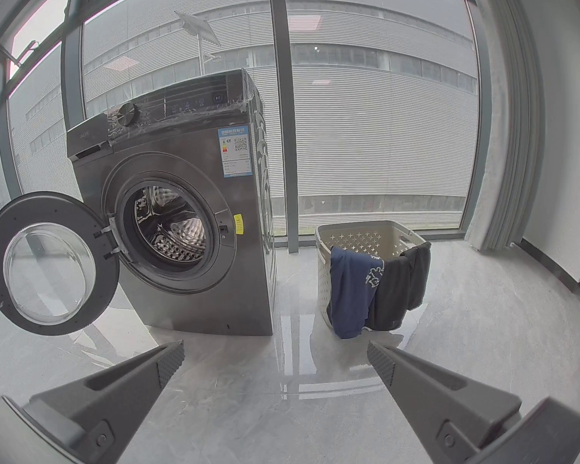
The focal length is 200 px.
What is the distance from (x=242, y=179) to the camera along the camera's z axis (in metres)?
0.44

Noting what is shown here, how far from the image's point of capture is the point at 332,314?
1.944 ft

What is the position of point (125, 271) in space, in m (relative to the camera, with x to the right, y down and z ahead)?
(-0.577, 0.133, 0.554)

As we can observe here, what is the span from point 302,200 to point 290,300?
67.0cm

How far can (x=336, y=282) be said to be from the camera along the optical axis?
557 mm

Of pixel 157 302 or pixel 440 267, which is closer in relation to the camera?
pixel 157 302

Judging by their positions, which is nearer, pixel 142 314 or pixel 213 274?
pixel 213 274

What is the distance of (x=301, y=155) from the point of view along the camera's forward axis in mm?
1176

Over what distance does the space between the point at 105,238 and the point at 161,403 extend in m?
0.56

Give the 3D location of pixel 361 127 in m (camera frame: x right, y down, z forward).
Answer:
(0.446, -0.637, 1.118)

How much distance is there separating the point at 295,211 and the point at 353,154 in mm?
519

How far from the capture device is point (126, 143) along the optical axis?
1.235 feet

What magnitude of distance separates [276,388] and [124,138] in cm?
83.5

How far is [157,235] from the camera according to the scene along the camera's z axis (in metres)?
0.72

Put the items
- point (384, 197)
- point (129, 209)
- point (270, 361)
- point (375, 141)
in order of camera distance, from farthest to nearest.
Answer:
point (384, 197) → point (375, 141) → point (270, 361) → point (129, 209)

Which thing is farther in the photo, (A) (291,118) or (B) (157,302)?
(A) (291,118)

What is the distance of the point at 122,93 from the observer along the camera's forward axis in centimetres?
86.3

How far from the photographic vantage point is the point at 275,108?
3.237 ft

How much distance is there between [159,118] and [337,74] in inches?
42.04

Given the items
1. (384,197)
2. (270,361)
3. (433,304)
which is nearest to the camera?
(270,361)

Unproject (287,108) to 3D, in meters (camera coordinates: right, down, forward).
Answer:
(-0.001, -0.623, 0.917)

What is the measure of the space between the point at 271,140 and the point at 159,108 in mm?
784

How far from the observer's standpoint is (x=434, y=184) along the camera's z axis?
1.29 m
